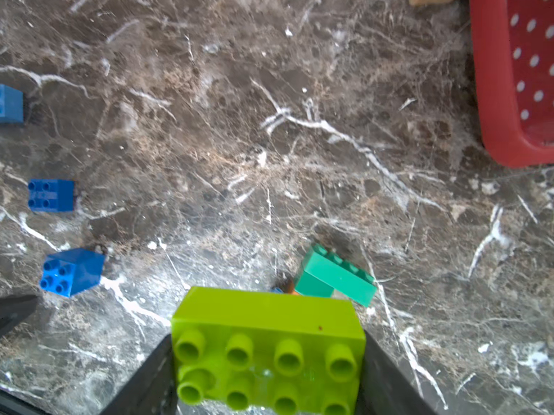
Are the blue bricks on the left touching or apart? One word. Apart
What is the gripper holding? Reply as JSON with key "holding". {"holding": "lime green brick"}
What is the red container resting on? The red container is on a brown marbled surface.
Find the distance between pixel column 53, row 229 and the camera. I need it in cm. 26.2 cm
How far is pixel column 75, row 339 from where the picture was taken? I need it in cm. 26.5 cm
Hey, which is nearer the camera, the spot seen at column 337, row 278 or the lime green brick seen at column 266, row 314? The lime green brick
